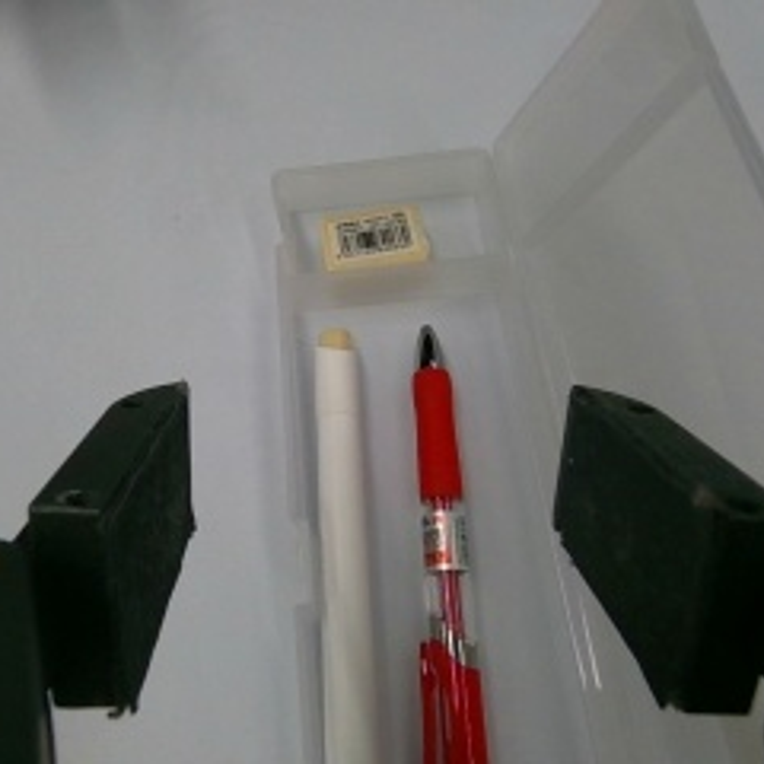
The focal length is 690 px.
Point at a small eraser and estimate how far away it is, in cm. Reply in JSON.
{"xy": [370, 237], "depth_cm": 22.0}
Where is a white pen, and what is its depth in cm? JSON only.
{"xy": [345, 523], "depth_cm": 19.4}
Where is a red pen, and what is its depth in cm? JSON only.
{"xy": [450, 679], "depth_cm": 16.7}
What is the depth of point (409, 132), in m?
0.254
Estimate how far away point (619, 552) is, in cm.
8.5
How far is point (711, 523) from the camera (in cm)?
6.9
